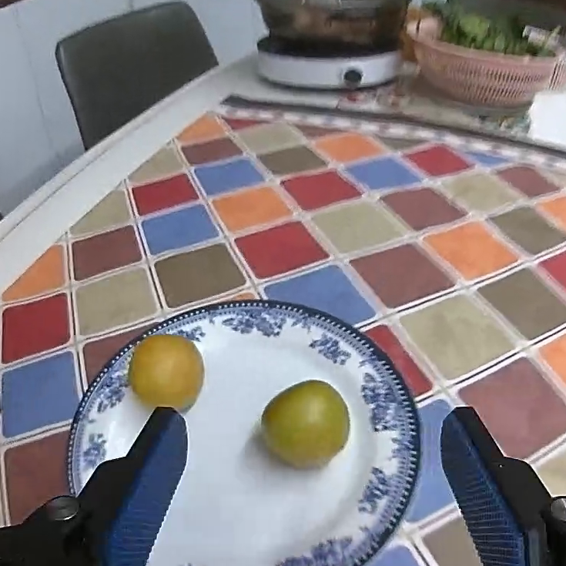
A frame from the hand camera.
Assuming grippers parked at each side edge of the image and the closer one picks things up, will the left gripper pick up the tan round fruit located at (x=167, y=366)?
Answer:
Yes.
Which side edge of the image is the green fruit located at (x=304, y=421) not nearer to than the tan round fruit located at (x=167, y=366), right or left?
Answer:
Left.
